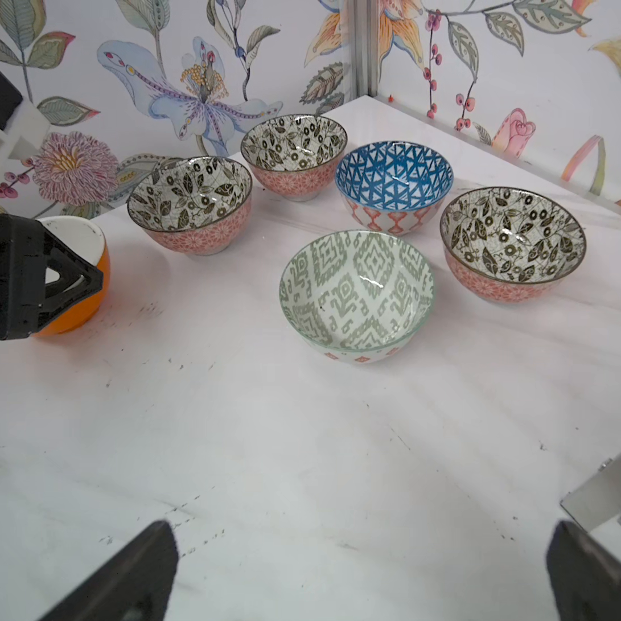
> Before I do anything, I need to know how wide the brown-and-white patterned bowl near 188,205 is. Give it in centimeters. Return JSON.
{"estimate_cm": 12.1}
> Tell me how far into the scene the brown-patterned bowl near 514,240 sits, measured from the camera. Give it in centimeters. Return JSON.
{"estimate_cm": 36.8}
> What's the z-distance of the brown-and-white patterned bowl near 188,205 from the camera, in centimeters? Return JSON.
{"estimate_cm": 41.6}
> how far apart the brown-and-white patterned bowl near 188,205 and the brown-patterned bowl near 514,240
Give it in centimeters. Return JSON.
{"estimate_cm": 34.3}
